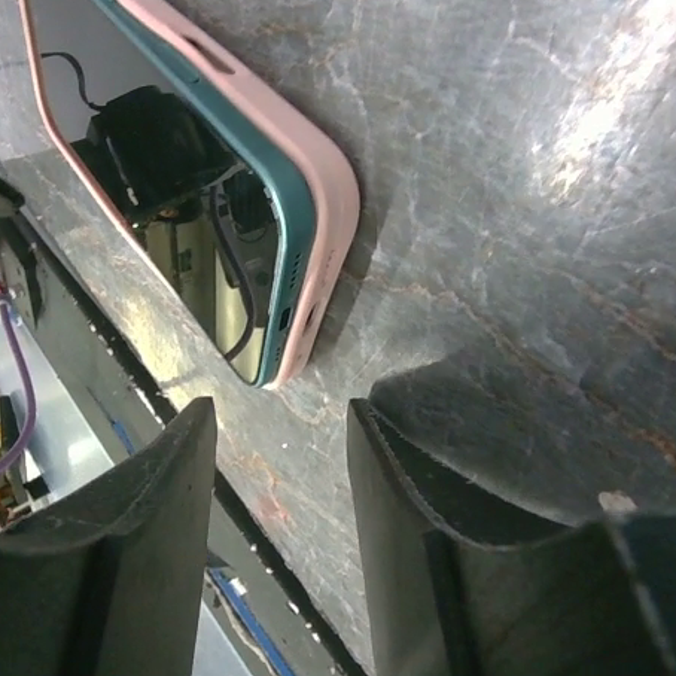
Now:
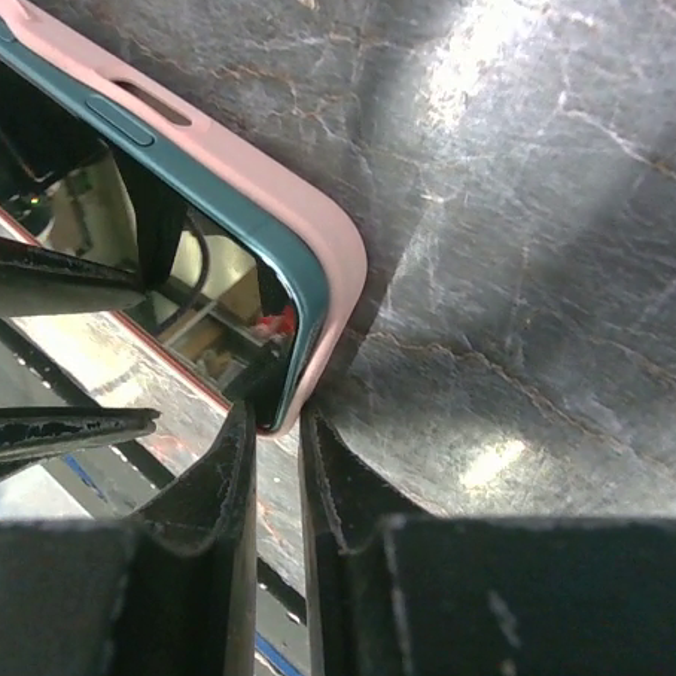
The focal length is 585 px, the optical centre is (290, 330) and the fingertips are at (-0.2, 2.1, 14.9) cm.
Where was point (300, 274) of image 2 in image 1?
[289, 199]
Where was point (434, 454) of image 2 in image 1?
[413, 407]
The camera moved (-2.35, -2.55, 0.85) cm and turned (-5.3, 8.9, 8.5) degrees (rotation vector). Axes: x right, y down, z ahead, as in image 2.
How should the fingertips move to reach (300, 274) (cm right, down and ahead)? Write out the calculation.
Match in image 1: (289, 199)
Lens distortion: small
Corrected for the turn = (289, 199) rotated by (5.3, -8.9, -8.5) degrees = (172, 147)
Disparity in x = 172 - 300 = -128 px
Pixels from centre = 172 - 290 = -118 px
Depth = (focal length · move right - pixels from centre · move ahead) / disparity = (585 · (-2.35) - (-118) · 0.85) / (-128) = (-1374.75 - (-100.3)) / (-128) = -1274.45 / (-128) = 10.0 cm
Right of the camera = (x - centre x) · depth / focal length = (300 - 290) · 10.0 / 585 = 0.2 cm
Down from the camera = (y - centre y) · depth / focal length = (274 - 330) · 10.0 / 585 = -1.0 cm
Offset = (right, down, depth) - fingertips = (0.2, -1.0, 10.0) - (-0.2, 2.1, 14.9) = (0.4, -3.1, -4.9) cm
Is that point where the fingertips would close? no
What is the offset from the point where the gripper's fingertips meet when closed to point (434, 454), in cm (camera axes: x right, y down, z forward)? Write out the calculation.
Match in image 1: (413, 407)
Lens distortion: small
Corrected for the turn = (413, 407) rotated by (5.3, -8.9, -8.5) degrees = (326, 340)
Disparity in y = 340 - 454 = -114 px
Pixels from centre = 340 - 330 = 10 px
Depth = (focal length · move down - pixels from centre · move ahead) / disparity = (585 · (-2.55) - 10 · 0.85) / (-114) = (-1491.75 - 8.5) / (-114) = -1500.25 / (-114) = 13.2 cm
Right of the camera = (x - centre x) · depth / focal length = (434 - 290) · 13.2 / 585 = 3.2 cm
Down from the camera = (y - centre y) · depth / focal length = (454 - 330) · 13.2 / 585 = 2.8 cm
Offset = (right, down, depth) - fingertips = (3.2, 2.8, 13.2) - (-0.2, 2.1, 14.9) = (3.4, 0.7, -1.7) cm
Is that point where the fingertips would close? maybe
